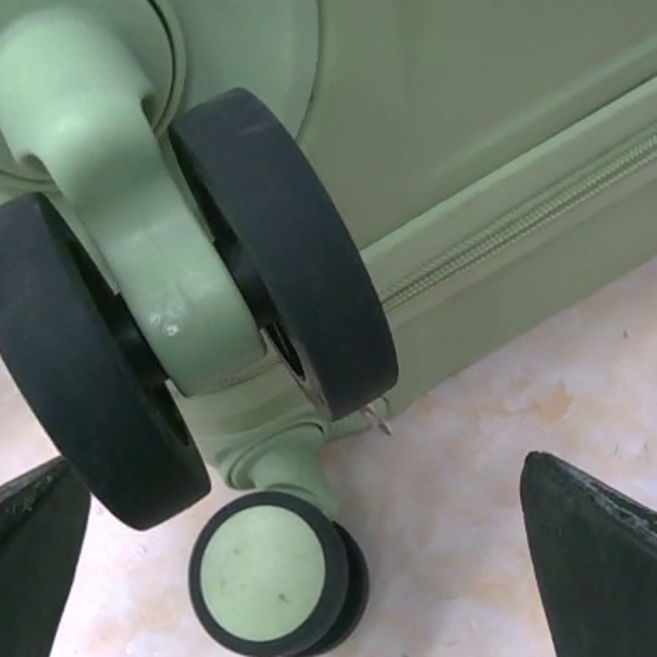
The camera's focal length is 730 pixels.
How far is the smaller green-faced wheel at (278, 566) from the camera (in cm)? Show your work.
Real size: about 5.4 cm
Endpoints: (278, 492), (278, 656)
Size in the image = 656 - 492 = 164 px
Depth = focal length * real size / size in the image = 730 * 5.4 / 164 = 24.0 cm
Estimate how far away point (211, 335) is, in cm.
10.6
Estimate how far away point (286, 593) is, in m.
0.241
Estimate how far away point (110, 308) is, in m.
0.105
